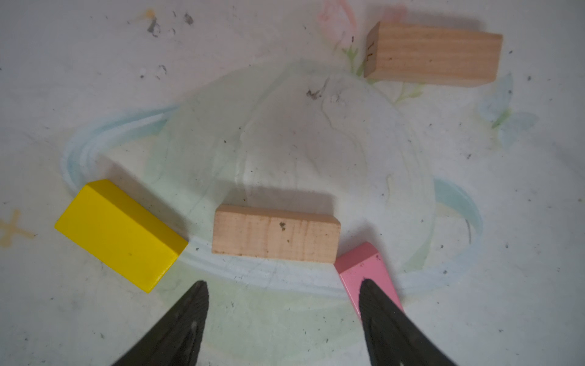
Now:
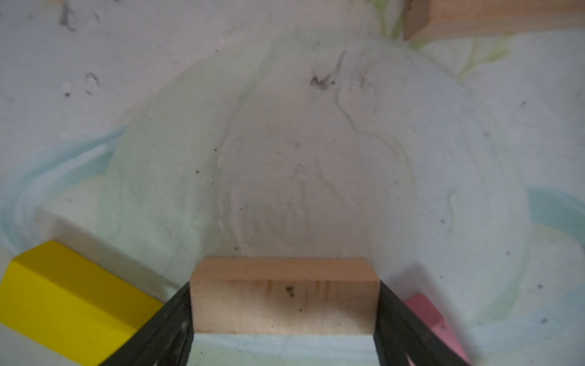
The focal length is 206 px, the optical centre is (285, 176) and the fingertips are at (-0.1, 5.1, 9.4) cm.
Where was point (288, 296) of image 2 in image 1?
[281, 230]
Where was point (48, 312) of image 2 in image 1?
[104, 227]
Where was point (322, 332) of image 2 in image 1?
[301, 258]
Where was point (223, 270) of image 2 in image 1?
[236, 210]
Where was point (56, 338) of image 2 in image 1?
[104, 249]
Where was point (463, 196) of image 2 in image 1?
[395, 179]
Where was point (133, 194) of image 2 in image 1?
[176, 152]
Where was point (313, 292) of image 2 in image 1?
[298, 228]
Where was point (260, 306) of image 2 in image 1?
[261, 235]
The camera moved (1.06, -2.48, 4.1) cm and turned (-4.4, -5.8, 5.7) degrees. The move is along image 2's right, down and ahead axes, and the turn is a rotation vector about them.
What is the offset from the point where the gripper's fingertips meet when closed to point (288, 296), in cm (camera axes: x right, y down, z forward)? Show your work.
In image 1: (281, 230)
Lens distortion: small
With the camera's turn undone = (281, 230) rotated by (4.4, 5.8, -5.7) degrees = (306, 213)
Disparity in y = 213 − 296 = -83 px
Pixels from centre = 213 − 176 = 37 px
Depth = (focal length × move down − pixels from centre × move ahead) ÷ disparity = (206 × (-2.48) − 37 × 4.1) ÷ (-83) = (-510.88 − 151.7) ÷ (-83) = -662.58 ÷ (-83) = 8.0 cm
Right of the camera ≈ 0.1 cm
Down from the camera ≈ 4.4 cm
From the fingertips = (right, down, depth) − fingertips = (0.1, 4.4, 8.0) − (-0.1, 5.1, 9.4) = (0.2, -0.7, -1.4) cm
Between the fingers? maybe
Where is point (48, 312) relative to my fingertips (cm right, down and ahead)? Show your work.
In image 1: (104, 227)
Lens distortion: small
With the camera's turn undone = (104, 227) rotated by (4.4, 5.8, -5.7) degrees = (145, 222)
Disparity in x = 145 − 48 = 97 px
Pixels from centre = 145 − 285 = -140 px
Depth = (focal length × move right − pixels from centre × move ahead) ÷ disparity = (206 × 1.06 − (-140) × 4.1) ÷ 97 = (218.36 − (-574)) ÷ 97 = 792.36 ÷ 97 = 8.2 cm
Right of the camera ≈ -9.4 cm
Down from the camera ≈ 5.1 cm
From the fingertips = (right, down, depth) − fingertips = (-9.4, 5.1, 8.2) − (-0.1, 5.1, 9.4) = (-9.3, 0.0, -1.2) cm
Between the fingers? no
